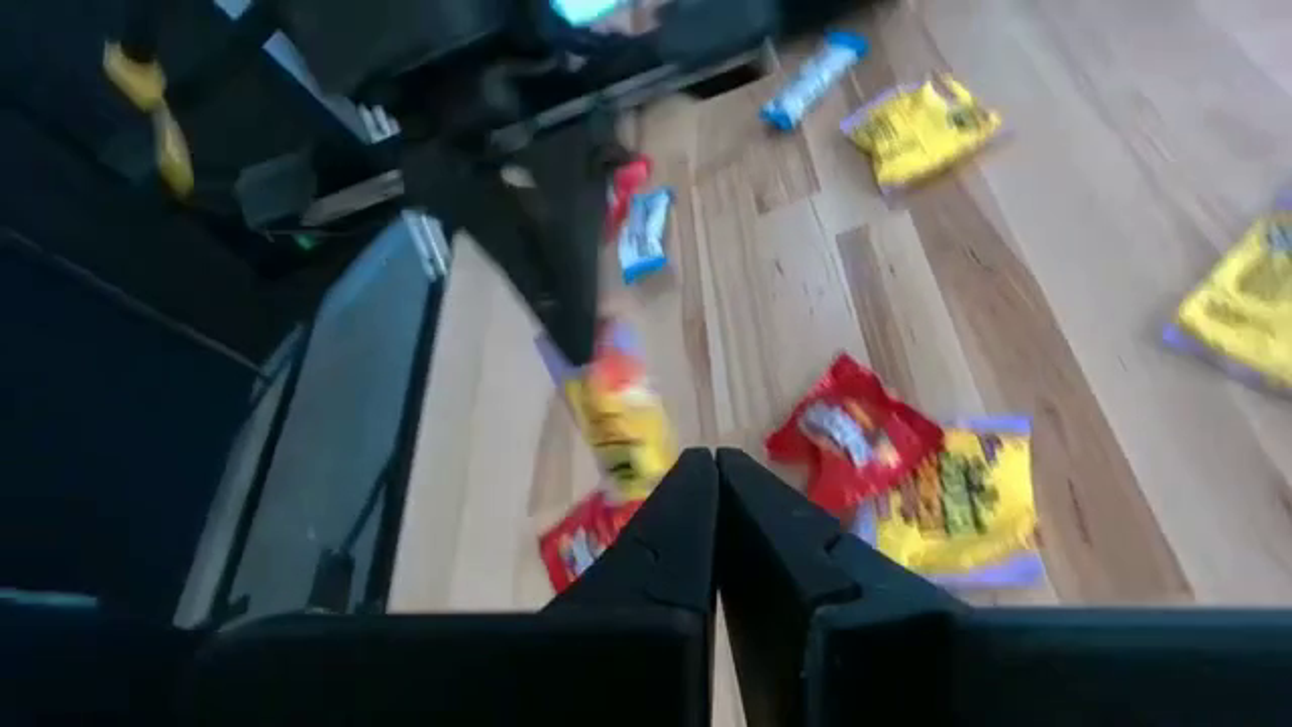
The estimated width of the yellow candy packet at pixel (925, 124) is 6.8 centimetres.
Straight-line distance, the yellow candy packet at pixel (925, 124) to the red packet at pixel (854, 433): 20.9 centimetres.
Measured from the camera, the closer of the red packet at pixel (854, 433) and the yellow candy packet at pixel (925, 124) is the red packet.
